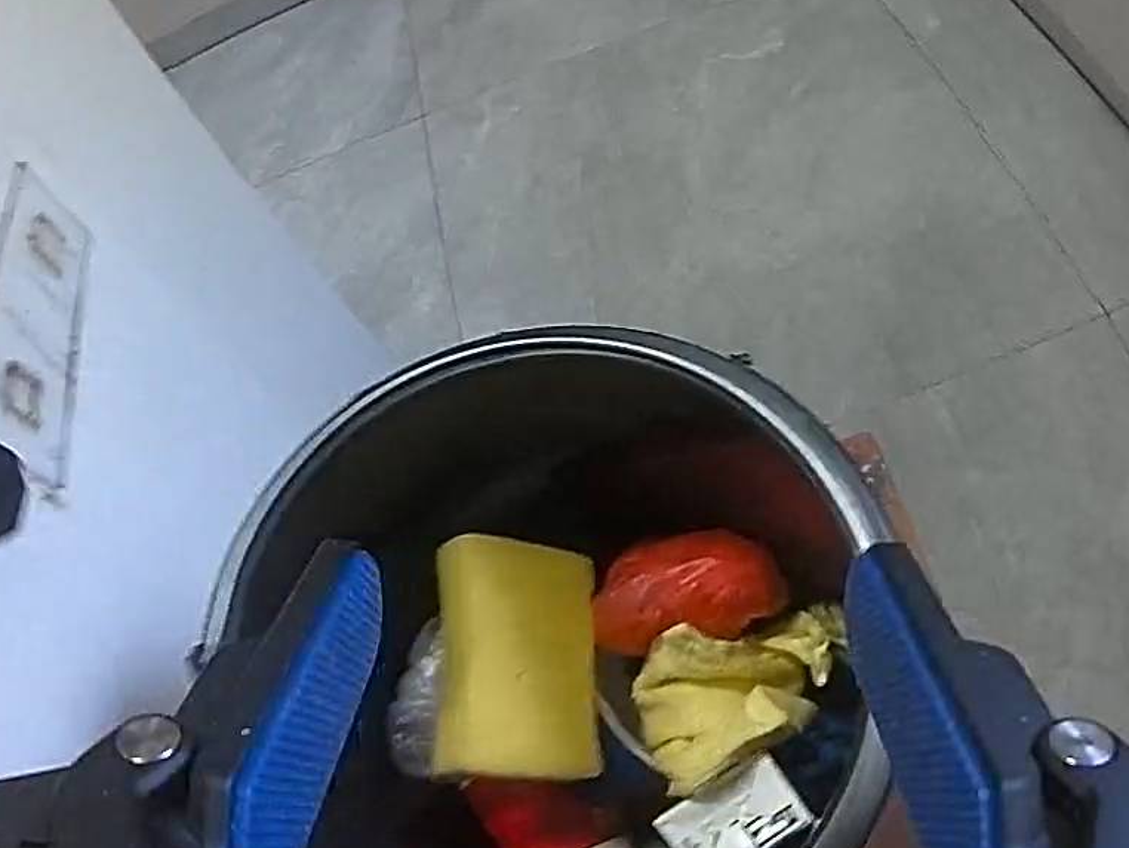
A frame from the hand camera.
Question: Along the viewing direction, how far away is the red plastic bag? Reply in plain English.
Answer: Along the camera's viewing axis, the red plastic bag is 0.37 m out.

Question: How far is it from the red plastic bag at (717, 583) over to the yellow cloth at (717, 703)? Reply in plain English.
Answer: The yellow cloth at (717, 703) lies at a distance from the red plastic bag at (717, 583) of about 0.05 m.

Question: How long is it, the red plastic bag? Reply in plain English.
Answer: Physically, the red plastic bag is about 0.08 m in length.

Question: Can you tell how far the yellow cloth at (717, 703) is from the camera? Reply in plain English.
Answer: From the viewpoint of this photo, the yellow cloth at (717, 703) is 0.35 m away.

